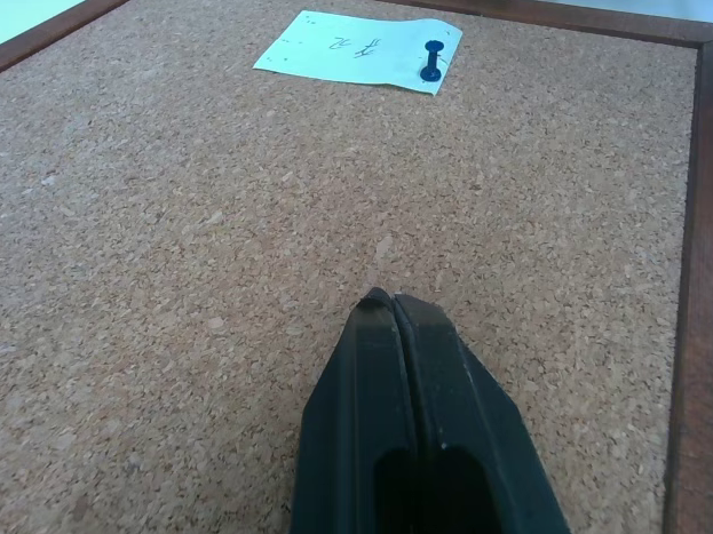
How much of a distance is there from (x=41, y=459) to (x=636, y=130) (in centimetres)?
18.4

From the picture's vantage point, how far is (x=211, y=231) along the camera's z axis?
0.412ft

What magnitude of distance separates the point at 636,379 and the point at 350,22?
183 mm

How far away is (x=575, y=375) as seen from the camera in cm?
9.5

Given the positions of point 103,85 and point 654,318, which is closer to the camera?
point 654,318

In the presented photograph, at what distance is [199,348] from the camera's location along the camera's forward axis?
0.337 ft

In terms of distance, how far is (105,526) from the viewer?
8.1 cm

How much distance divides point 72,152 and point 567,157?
0.531 ft

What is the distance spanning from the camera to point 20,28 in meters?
0.23

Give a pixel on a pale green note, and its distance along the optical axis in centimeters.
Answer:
(361,50), 18.6 centimeters

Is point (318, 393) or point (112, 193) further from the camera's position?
point (112, 193)

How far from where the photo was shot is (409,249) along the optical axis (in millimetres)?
119

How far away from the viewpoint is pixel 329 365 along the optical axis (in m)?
0.08

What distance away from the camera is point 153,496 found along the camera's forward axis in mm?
84

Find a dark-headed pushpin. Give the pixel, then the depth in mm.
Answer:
(430, 62), 167 mm

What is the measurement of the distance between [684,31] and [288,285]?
19.1 centimetres

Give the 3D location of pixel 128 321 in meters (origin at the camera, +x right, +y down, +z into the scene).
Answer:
(-0.055, 0.013, 0.108)

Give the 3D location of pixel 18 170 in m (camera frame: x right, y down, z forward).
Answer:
(-0.111, -0.032, 0.146)

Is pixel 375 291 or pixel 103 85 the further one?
pixel 103 85
